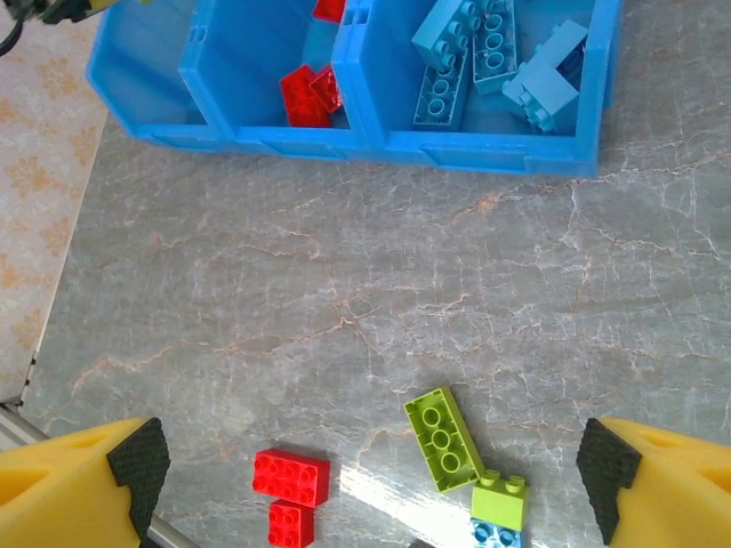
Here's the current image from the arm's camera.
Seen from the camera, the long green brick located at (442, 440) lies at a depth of 0.314 meters.
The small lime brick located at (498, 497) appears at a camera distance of 0.276 meters.
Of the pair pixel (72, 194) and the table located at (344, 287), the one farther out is pixel (72, 194).
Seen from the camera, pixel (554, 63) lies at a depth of 0.300 meters.
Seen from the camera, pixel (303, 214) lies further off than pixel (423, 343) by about 0.075 meters.
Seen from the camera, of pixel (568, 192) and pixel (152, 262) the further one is pixel (152, 262).
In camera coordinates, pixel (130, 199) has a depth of 0.549 meters.
